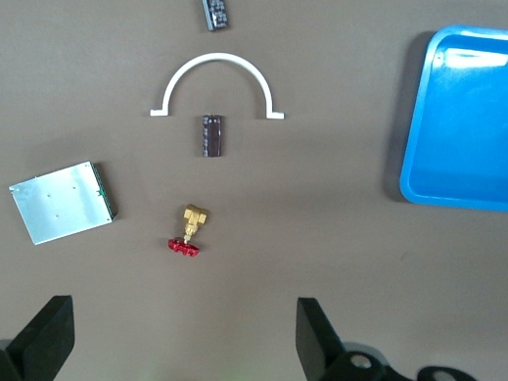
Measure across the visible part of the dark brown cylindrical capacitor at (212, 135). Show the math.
Actual size ≈ 6.1 cm
Edges: (212, 115), (212, 156)
Apparent size = 156 − 115 = 41 px
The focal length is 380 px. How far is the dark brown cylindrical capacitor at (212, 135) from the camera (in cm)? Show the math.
Depth = focal length × actual size ÷ apparent size = 380 × 6.1 ÷ 41 = 56.5 cm
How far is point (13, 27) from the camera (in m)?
0.551
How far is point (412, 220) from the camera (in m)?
0.624
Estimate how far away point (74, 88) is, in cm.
57.1
